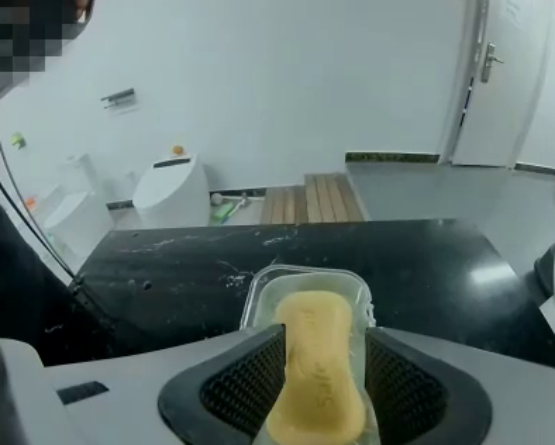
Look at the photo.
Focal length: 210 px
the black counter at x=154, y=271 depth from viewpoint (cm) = 21.5
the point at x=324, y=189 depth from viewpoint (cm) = 165.7
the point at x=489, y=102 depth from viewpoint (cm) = 111.0
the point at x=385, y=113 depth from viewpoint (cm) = 141.3
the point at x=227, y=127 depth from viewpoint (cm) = 160.5
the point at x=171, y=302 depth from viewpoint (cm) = 18.4
